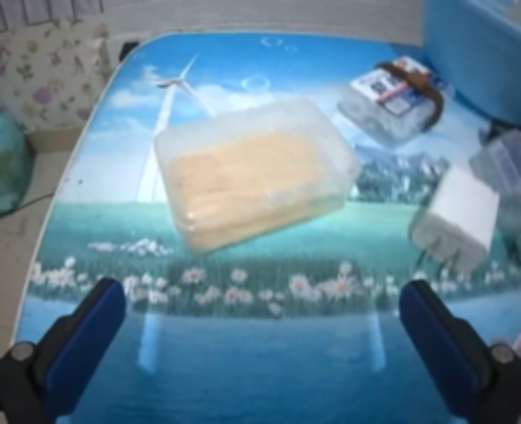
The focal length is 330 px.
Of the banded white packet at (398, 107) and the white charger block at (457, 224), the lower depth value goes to the white charger block.
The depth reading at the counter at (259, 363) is twelve centimetres.
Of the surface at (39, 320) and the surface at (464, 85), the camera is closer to the surface at (39, 320).
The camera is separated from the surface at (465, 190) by fifteen centimetres.
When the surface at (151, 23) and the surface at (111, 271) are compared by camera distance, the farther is the surface at (151, 23).
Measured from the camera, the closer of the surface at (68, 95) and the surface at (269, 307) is the surface at (269, 307).
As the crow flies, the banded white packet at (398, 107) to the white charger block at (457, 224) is nine centimetres.
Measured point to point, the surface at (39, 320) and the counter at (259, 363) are eleven centimetres apart.
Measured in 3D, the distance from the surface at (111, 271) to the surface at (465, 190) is eighteen centimetres.
